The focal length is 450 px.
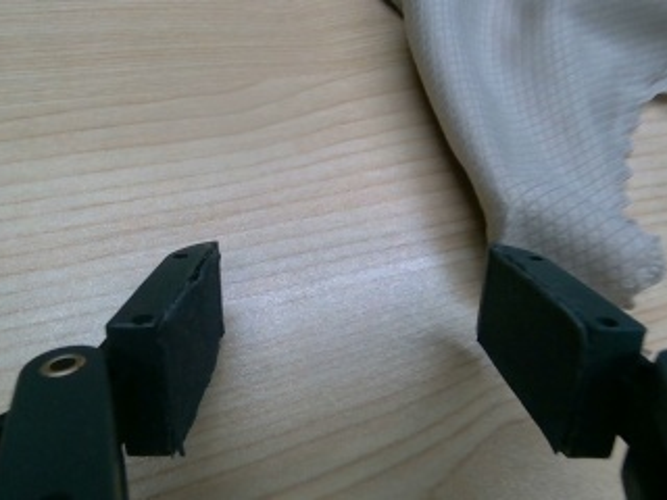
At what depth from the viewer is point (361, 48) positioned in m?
0.17

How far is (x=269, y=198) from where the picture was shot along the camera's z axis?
12.7 cm

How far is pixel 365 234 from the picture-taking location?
0.410 ft

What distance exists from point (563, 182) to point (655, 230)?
0.096ft

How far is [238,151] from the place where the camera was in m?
0.14

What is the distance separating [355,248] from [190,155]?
0.06m

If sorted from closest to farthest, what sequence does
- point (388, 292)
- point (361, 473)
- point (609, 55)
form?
1. point (361, 473)
2. point (388, 292)
3. point (609, 55)

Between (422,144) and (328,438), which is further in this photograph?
(422,144)

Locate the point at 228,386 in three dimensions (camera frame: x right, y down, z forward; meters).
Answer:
(-0.024, 0.031, 0.100)

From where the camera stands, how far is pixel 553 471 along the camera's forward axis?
9.9 centimetres

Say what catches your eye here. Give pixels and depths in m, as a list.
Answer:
- cloth (553, 115): 0.157 m

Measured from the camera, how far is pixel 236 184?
0.13 metres

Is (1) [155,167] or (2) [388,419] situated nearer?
(2) [388,419]

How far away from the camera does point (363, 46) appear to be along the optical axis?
0.545 ft

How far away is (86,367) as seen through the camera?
61mm

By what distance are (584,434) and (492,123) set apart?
0.10 metres

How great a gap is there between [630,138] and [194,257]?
0.15m

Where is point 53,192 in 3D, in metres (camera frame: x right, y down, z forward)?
(-0.077, -0.016, 0.120)
